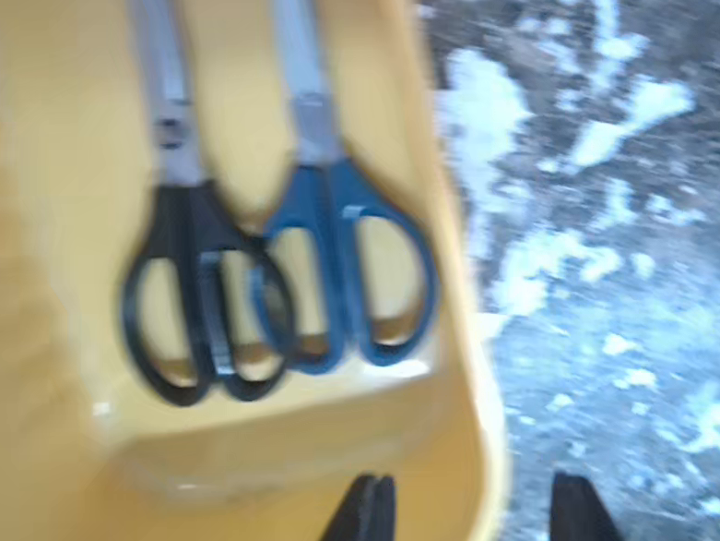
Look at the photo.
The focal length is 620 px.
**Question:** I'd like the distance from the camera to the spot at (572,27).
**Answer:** 19.3 cm

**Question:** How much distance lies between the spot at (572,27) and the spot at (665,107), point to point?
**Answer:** 4.2 cm

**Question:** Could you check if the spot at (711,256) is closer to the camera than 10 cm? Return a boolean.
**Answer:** false

